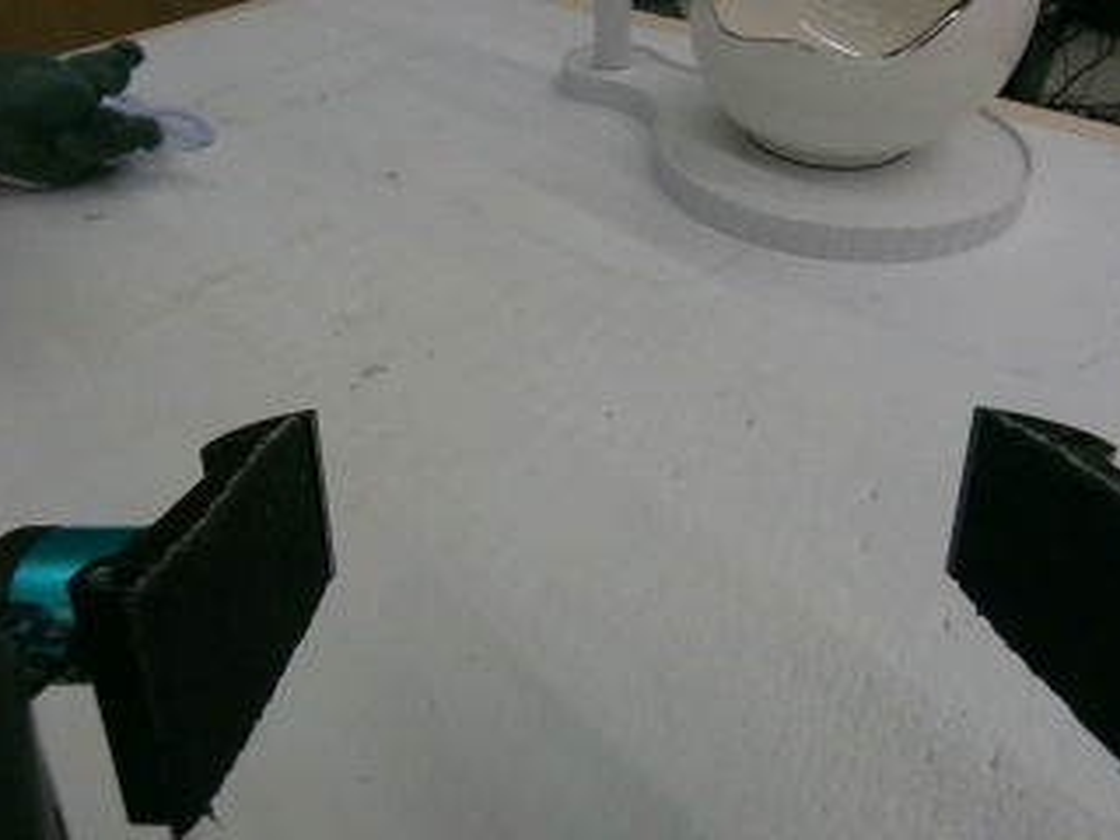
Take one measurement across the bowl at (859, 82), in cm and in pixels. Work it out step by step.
Real span ~ 11.2 cm
Edges: (708, 84), (1002, 84)
Span in the image = 1002 - 708 = 294 px
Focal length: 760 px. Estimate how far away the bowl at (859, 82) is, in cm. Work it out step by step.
Depth = focal length * real span / span in the image = 760 * 11.2 / 294 = 29.0 cm
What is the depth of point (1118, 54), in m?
1.945
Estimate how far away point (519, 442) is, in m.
0.232
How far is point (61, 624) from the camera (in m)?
0.068
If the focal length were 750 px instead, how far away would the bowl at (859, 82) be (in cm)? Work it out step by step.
Depth = focal length * real span / span in the image = 750 * 11.2 / 294 = 28.6 cm
